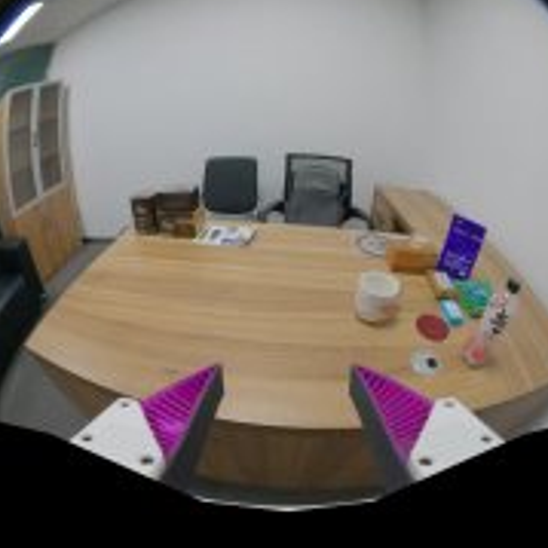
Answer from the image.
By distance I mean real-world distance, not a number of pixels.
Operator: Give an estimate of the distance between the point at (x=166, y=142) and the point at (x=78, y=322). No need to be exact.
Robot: Approximately 1750 millimeters
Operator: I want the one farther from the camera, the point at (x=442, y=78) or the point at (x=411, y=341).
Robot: The point at (x=442, y=78)
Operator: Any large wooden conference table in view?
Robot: Yes
